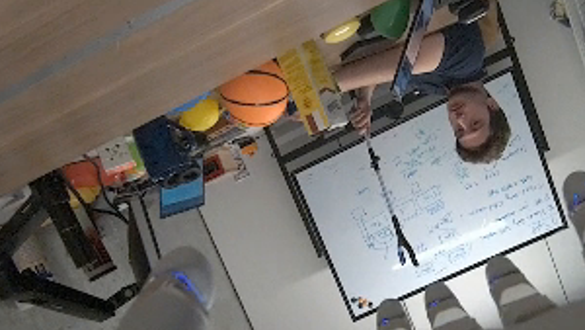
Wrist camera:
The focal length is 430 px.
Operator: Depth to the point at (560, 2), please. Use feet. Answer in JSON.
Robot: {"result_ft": 6.9}
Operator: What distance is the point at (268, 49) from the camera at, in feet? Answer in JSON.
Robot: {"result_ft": 2.1}
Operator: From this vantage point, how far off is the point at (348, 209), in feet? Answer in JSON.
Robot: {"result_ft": 7.2}
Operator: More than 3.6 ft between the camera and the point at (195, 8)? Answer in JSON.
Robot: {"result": false}
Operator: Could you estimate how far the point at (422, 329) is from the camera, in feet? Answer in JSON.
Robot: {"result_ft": 7.9}
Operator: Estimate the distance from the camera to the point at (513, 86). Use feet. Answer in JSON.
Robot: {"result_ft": 6.6}
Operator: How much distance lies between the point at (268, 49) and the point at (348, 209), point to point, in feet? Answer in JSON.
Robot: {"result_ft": 5.3}
